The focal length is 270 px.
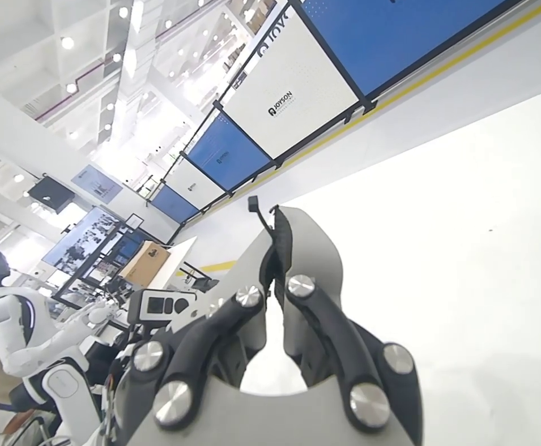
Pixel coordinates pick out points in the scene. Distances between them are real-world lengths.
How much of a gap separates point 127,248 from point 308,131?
349.4cm

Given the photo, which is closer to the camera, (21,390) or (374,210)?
(374,210)

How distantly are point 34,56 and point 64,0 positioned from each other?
104.4cm

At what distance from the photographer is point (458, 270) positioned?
0.899 ft

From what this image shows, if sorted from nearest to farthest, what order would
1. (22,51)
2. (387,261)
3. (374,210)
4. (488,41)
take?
(387,261) → (374,210) → (488,41) → (22,51)

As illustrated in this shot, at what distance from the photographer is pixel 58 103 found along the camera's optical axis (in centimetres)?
509.3

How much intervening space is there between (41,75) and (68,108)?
58.6 cm

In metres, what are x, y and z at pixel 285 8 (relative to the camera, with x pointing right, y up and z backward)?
(0.139, 1.694, -2.053)

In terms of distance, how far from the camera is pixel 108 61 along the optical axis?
17.354ft

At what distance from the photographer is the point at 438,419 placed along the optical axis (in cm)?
20.8

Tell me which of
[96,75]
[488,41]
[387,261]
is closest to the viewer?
[387,261]

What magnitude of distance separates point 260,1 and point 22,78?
469.7 centimetres

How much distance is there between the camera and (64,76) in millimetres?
4920

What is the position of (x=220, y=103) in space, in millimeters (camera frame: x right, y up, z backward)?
(-541, 1365, -2968)

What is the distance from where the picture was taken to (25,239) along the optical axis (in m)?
4.679

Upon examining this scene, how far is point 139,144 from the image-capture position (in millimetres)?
5417

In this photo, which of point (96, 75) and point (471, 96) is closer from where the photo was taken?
point (471, 96)

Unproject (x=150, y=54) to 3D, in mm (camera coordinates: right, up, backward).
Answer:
(-2379, 3413, -5323)

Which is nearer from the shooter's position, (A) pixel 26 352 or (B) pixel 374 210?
(B) pixel 374 210

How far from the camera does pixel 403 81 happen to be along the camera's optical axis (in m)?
2.121

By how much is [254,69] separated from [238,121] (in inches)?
25.18

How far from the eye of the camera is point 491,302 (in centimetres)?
23.2

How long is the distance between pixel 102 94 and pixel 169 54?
1600 millimetres
